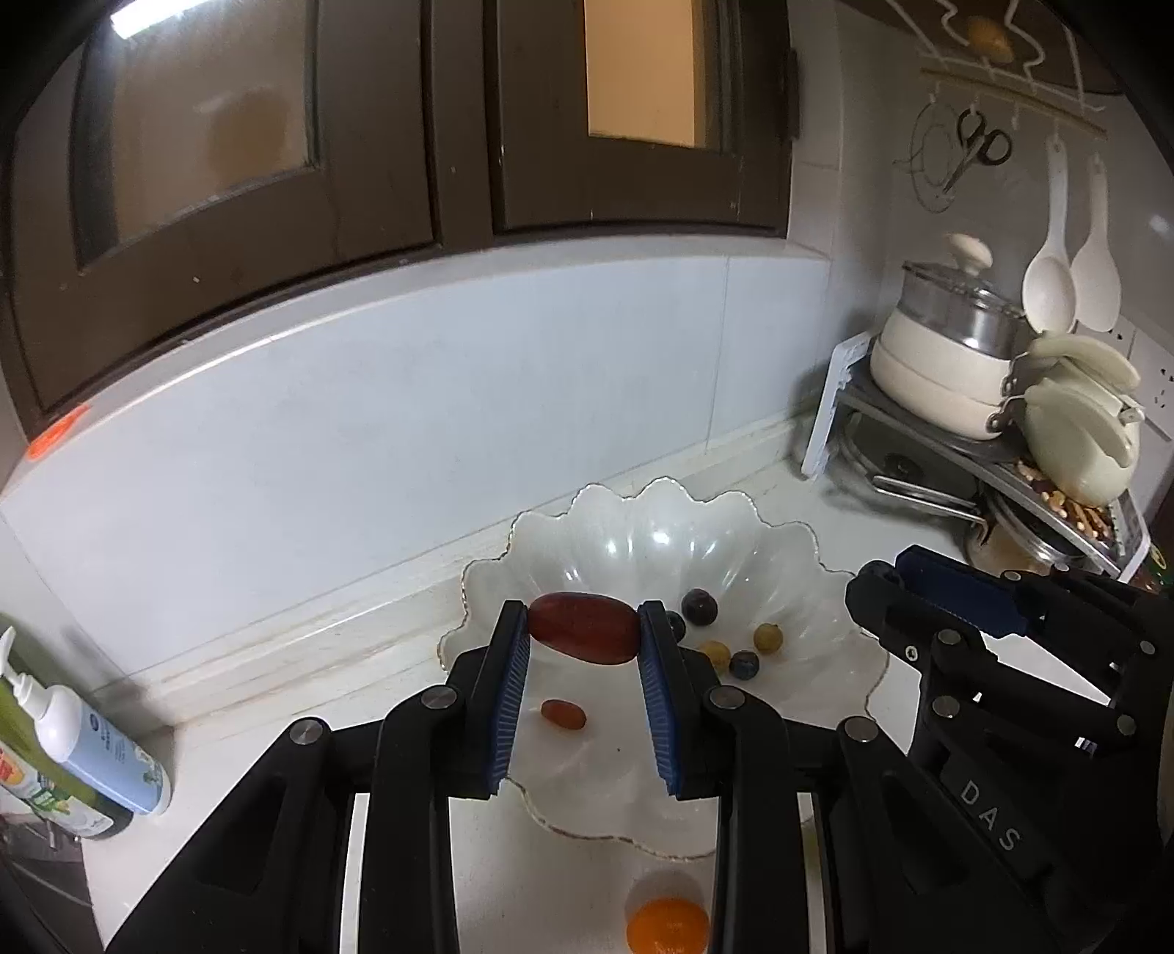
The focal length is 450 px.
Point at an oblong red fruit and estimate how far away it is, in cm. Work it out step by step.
Location: (585, 629)
Edge pixels: (581, 660), (586, 594)
Span in the image = √((586 - 581)² + (660 - 594)²) = 66 px
True span ≈ 1.8 cm
Depth = focal length × true span / span in the image = 450 × 1.8 / 66 = 12.3 cm
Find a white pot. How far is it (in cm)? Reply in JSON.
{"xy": [946, 367], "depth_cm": 30.1}
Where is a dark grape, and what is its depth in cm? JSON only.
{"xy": [698, 608], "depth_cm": 32.2}
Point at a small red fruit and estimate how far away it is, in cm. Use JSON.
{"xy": [564, 713], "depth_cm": 26.7}
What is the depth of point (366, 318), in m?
0.214
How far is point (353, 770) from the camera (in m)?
0.060
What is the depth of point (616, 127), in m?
0.283
